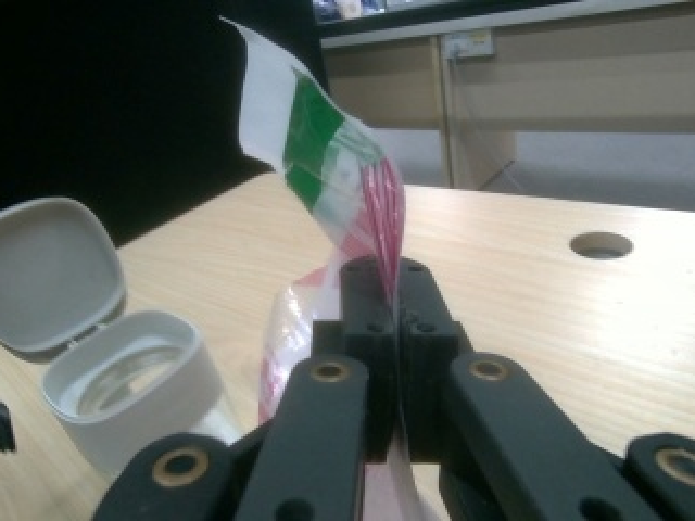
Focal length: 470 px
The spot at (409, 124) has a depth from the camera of 196.2 cm.
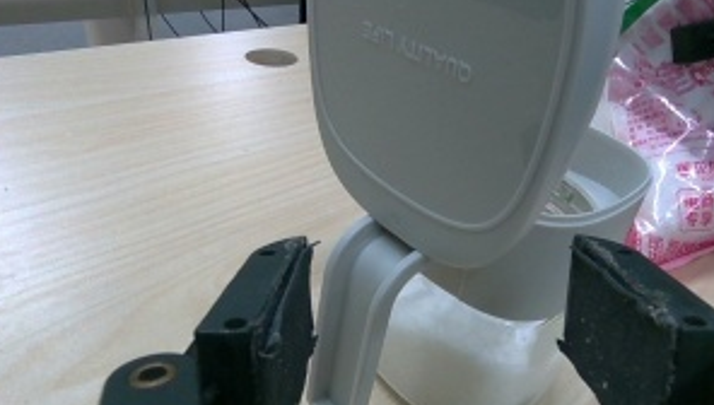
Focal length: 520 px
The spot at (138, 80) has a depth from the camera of 43.7 cm.
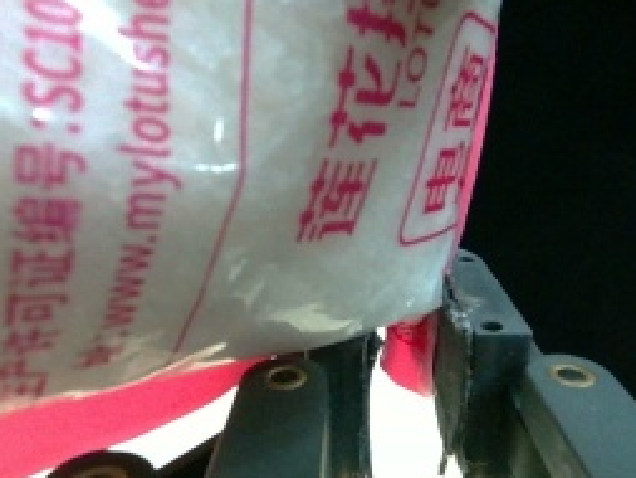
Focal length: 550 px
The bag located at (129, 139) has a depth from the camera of 4.7 cm.
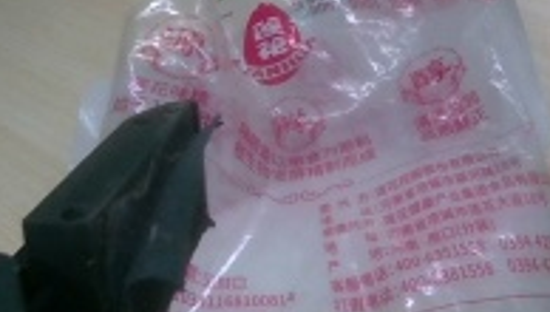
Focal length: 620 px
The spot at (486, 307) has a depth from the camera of 11.8 cm.
